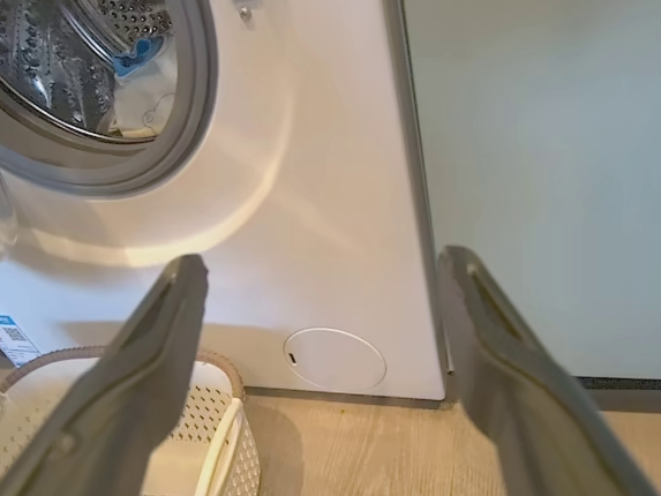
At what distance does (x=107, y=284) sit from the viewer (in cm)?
61.4

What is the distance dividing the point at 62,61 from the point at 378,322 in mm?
470

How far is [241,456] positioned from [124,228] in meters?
0.248

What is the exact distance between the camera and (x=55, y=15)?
2.204ft

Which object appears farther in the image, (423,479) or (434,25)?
(423,479)

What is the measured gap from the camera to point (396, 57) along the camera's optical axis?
0.369 meters

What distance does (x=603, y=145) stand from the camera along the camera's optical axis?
381 mm

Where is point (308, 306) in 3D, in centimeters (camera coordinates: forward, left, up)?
(56.1, 2.2, -5.7)

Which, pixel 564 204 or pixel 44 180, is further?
pixel 44 180

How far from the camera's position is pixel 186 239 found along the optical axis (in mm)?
554

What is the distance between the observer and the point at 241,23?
39.1 cm

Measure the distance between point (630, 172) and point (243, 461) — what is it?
1.338ft

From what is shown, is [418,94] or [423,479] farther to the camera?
[423,479]

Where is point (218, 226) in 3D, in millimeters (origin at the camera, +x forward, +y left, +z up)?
(531, 106, 20)

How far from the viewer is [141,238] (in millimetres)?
571

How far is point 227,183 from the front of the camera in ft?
1.634

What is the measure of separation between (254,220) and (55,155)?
0.724ft
